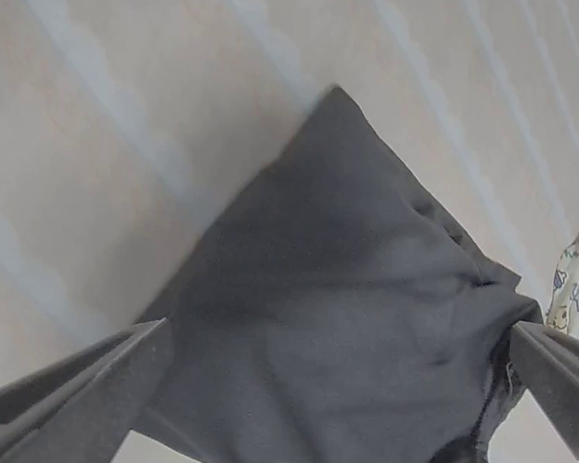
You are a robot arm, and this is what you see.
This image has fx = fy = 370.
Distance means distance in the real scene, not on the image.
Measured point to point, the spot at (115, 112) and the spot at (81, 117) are 15 millimeters apart.
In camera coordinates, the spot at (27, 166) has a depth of 137 millimeters.
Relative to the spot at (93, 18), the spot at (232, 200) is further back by 45 millimeters.
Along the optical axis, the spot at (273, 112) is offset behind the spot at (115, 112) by 29 millimeters.
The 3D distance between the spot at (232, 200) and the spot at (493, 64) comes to 222 millimeters.
